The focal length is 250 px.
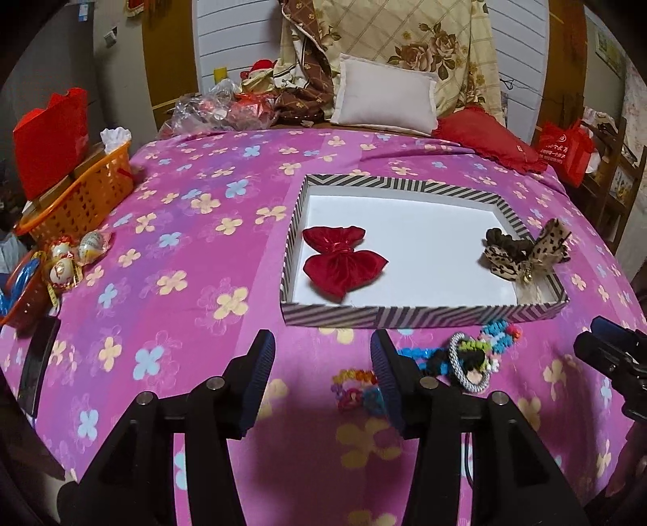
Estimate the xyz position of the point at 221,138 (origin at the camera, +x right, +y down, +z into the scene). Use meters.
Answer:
(-0.307, -0.402, 0.626)

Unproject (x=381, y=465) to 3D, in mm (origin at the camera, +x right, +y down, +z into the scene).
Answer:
(41, 140, 136)

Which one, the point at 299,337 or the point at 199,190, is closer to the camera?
the point at 299,337

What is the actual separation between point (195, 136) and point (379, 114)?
64.0cm

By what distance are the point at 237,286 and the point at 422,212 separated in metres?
0.272

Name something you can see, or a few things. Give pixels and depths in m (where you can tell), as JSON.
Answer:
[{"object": "leopard-print bow", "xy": [526, 254], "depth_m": 0.238}, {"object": "striped shallow box", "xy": [404, 316], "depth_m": 0.195}, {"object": "red velvet bow", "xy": [344, 262], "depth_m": 0.239}, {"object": "white pillow", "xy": [384, 96], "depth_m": 0.738}, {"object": "orange basket", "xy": [81, 202]}, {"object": "red cushion", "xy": [485, 137], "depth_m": 0.584}]

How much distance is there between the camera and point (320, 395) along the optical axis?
0.176 meters

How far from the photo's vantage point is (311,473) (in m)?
0.133

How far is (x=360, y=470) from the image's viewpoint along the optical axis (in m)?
0.134

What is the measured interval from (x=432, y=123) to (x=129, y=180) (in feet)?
3.197

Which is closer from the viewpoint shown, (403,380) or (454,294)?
(403,380)

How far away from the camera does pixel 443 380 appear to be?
17.9cm

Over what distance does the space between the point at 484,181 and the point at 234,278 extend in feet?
1.766

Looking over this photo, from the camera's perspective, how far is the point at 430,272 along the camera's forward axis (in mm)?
261

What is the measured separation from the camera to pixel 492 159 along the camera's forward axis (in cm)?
56.0

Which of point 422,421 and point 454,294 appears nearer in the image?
point 422,421

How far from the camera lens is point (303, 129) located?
0.635m

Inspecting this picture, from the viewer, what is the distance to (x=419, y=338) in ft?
0.683
